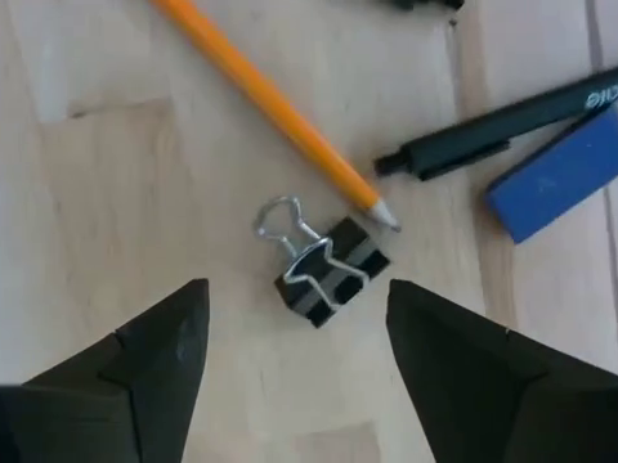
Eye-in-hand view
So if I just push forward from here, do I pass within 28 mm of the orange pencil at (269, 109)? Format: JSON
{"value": false}
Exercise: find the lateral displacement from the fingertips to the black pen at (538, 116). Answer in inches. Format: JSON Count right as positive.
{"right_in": 2.8}
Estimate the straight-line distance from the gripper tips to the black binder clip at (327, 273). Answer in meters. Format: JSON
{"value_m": 0.024}
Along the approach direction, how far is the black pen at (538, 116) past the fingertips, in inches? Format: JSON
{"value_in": 1.4}
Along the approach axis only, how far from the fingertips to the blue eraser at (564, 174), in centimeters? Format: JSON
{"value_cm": 3.2}
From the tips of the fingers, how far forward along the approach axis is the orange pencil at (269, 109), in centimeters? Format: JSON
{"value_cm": 3.7}
